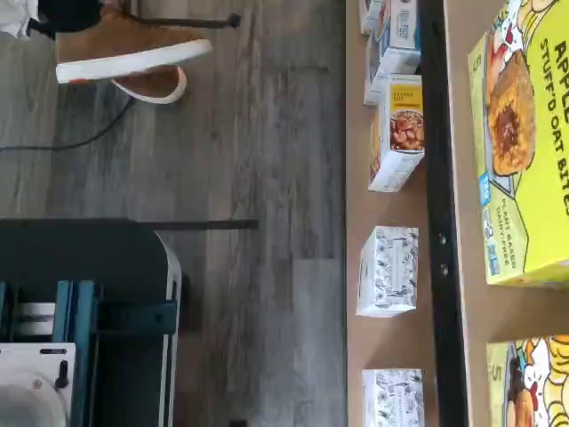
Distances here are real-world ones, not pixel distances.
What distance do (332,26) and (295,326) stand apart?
2.146 ft

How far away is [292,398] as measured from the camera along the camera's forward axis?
988mm

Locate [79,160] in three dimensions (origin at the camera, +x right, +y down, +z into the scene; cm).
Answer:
(-43.6, -12.9, 110.7)

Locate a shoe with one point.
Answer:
[133, 53]

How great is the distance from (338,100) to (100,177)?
0.520m

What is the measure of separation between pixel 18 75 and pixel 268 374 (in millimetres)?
823

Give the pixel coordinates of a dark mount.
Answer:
[85, 319]

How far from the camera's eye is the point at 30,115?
3.724 feet

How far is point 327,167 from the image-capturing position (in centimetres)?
109.8

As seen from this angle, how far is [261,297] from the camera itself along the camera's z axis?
1.034 m

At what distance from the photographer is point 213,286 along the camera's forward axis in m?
1.041

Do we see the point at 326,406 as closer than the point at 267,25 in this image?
Yes

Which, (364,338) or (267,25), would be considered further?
(267,25)

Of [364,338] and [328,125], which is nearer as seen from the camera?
[364,338]

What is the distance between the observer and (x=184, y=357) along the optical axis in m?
1.011

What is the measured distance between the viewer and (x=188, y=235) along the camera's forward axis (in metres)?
1.066

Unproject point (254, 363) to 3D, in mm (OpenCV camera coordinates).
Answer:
(-70, 262, 1005)

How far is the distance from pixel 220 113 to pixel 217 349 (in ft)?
1.582

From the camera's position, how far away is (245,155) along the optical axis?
1.104 meters
